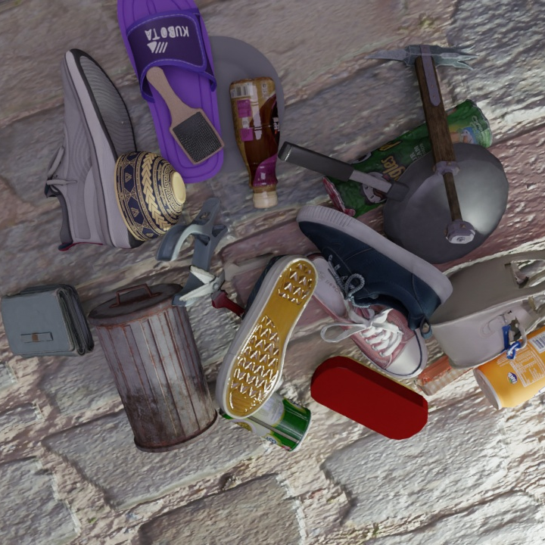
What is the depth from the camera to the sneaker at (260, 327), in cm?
93.6
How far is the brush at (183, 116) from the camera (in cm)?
85.8
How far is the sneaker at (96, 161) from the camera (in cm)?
90.6
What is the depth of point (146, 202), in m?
0.842
